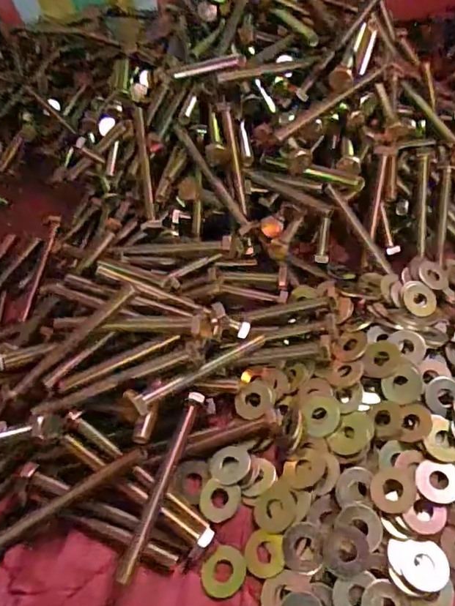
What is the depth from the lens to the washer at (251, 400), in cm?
31.5
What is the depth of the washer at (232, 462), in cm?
28.8
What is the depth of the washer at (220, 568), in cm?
25.8
